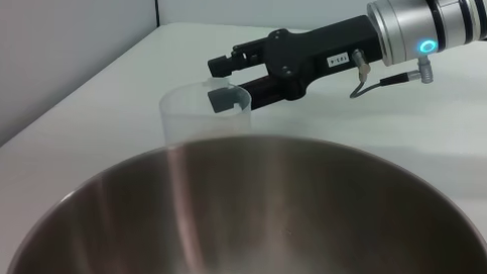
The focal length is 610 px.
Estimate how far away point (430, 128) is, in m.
0.575
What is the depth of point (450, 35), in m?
0.481
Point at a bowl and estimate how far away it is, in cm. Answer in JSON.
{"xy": [233, 218], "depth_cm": 38.4}
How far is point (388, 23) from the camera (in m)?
0.486
